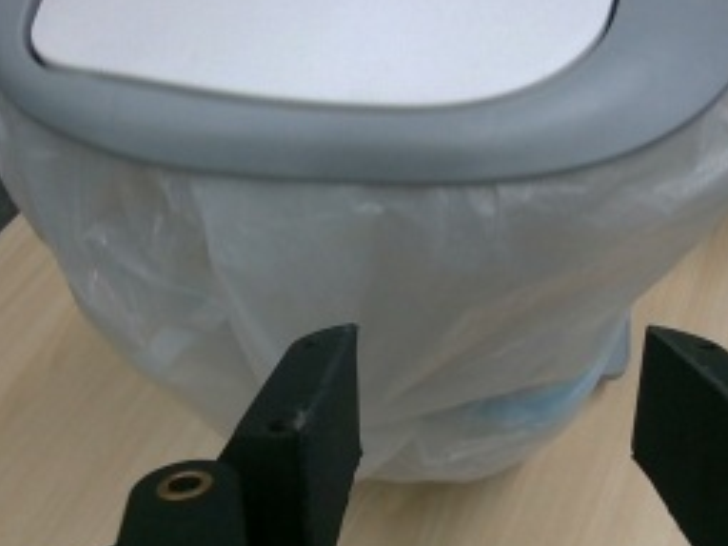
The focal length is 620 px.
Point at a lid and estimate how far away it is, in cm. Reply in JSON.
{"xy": [358, 47], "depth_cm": 14.7}
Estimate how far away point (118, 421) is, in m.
0.372
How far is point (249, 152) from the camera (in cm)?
13.6
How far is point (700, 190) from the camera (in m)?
0.158
